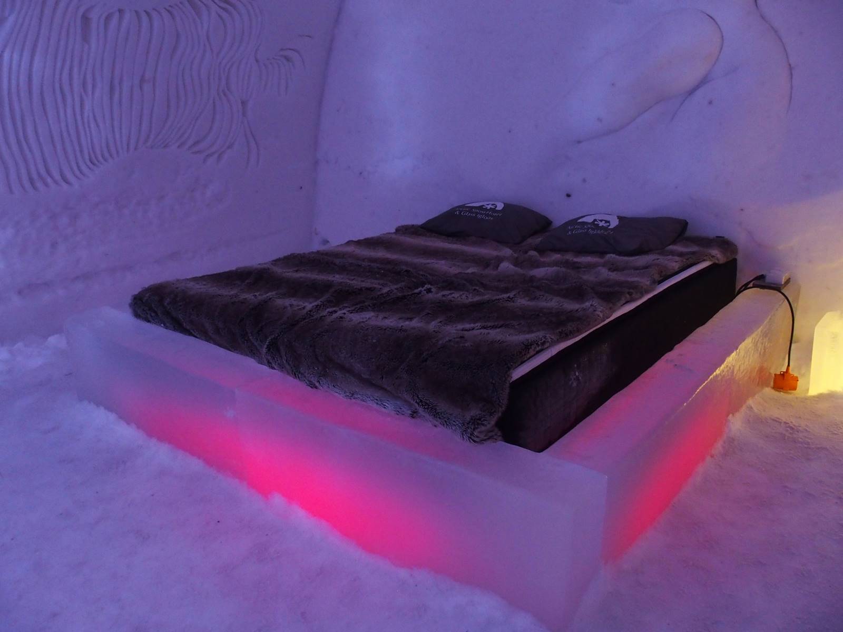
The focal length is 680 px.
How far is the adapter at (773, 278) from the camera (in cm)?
345.2
